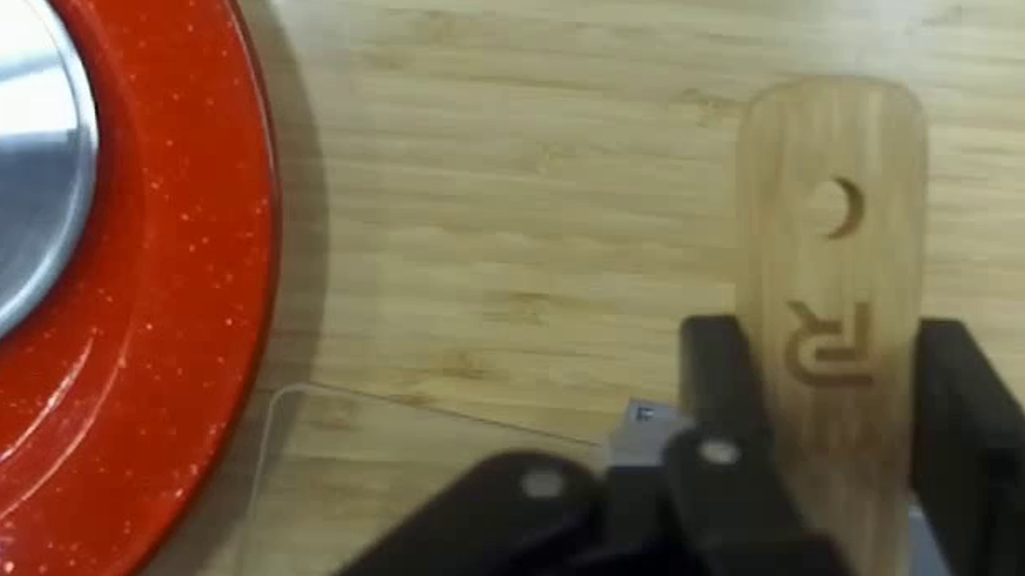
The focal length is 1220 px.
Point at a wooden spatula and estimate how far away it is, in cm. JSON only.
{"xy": [832, 147], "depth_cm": 15.4}
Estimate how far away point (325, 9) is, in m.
0.31
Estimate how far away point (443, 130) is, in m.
0.32
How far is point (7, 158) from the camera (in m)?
0.30
